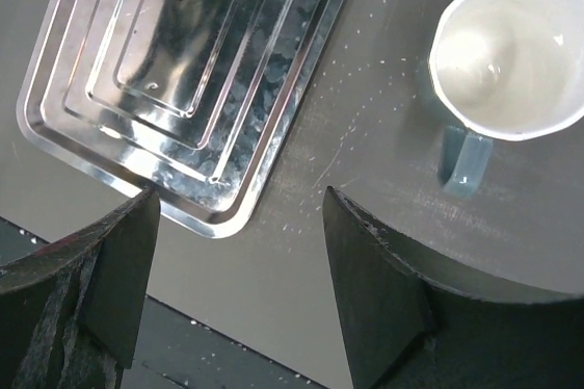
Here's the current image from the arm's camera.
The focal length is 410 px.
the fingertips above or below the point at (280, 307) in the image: Above.
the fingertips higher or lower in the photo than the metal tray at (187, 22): Lower.
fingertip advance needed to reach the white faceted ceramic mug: 15.3 cm.
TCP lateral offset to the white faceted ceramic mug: Right 18.8 cm.
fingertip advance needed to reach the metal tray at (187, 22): 23.4 cm.
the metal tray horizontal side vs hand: Left.
